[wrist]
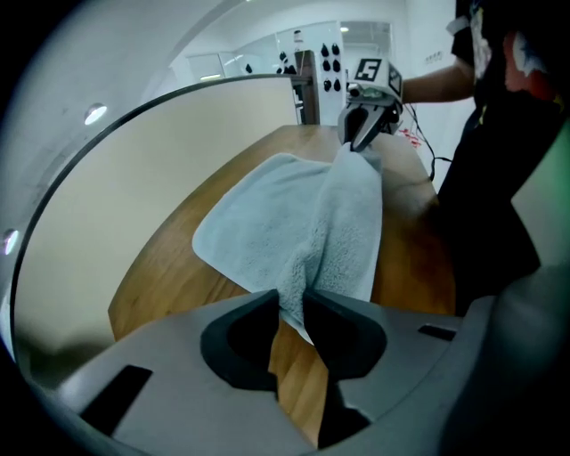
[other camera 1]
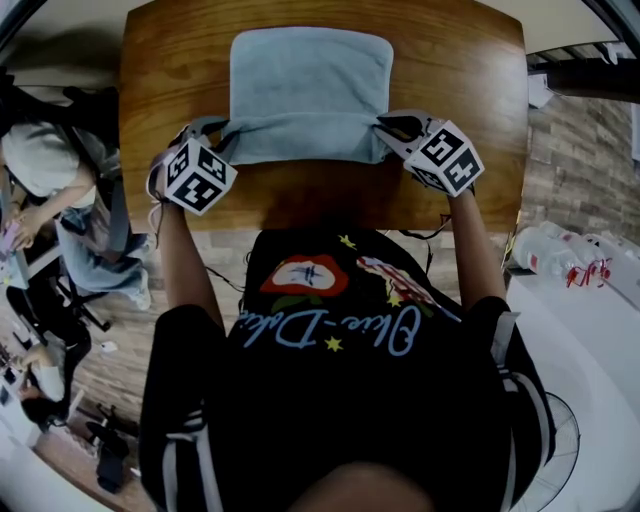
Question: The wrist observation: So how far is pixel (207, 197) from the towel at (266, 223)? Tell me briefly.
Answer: approx 203 mm

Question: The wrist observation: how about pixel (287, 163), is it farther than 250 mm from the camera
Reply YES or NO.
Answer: YES

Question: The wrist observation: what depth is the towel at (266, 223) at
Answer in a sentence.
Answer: I'd estimate 216 mm.

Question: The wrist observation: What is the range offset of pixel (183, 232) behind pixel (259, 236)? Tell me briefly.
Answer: 42 mm, approximately.

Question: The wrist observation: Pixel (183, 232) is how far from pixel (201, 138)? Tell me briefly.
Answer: Around 270 mm, point to point.

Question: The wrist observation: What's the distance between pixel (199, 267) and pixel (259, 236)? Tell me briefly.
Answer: Somewhere around 114 mm.

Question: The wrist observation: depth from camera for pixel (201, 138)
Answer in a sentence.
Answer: Its depth is about 303 mm.

